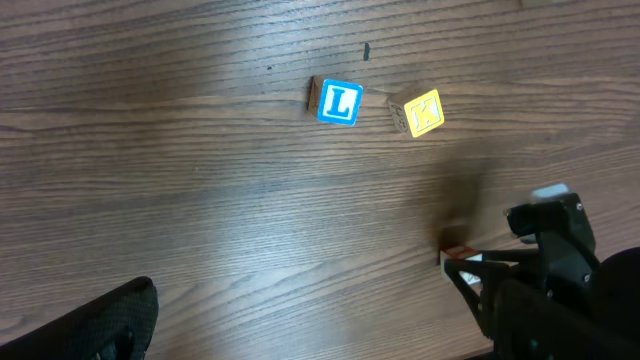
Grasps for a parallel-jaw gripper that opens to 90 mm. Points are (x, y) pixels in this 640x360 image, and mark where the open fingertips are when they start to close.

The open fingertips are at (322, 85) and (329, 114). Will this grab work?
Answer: No

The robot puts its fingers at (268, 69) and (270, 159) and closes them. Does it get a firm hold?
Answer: No

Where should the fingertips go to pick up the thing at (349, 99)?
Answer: [[297, 93], [362, 102]]

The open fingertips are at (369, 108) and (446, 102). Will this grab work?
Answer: Yes

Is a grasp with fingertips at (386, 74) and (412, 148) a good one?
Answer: Yes

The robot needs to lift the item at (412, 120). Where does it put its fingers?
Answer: [[377, 146], [447, 78]]

